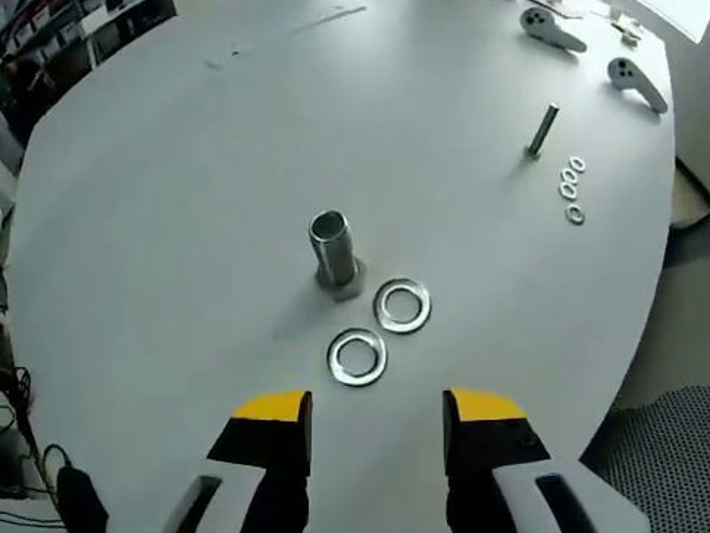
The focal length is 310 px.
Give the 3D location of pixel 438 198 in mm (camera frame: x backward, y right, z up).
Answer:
(-226, 63, 51)

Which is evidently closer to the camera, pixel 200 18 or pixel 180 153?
pixel 180 153

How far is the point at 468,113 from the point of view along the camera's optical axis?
0.882ft

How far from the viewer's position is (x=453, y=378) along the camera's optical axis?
172mm

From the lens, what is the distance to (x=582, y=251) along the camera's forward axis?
0.651 ft

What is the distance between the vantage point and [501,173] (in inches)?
9.21

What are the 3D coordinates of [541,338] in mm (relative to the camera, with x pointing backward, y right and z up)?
(-175, 122, -49)

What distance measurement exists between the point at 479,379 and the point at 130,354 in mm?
249

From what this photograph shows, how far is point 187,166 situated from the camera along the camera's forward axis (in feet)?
0.860

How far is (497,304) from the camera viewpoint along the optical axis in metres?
0.188

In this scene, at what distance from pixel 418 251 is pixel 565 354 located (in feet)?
0.415

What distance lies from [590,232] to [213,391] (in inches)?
12.16

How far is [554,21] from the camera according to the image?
32.6cm

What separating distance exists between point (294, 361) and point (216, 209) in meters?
0.140

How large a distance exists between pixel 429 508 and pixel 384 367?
95 millimetres

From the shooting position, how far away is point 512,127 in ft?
0.852

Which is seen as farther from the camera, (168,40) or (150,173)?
(168,40)

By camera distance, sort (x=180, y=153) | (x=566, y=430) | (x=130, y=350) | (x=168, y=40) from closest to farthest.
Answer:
1. (x=566, y=430)
2. (x=130, y=350)
3. (x=180, y=153)
4. (x=168, y=40)

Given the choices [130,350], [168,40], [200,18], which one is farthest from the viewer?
[200,18]

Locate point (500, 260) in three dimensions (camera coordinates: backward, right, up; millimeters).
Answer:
(-201, 101, 4)

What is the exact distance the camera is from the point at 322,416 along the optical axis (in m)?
0.167

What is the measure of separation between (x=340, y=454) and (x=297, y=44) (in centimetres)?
47.4

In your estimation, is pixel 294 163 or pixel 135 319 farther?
pixel 294 163
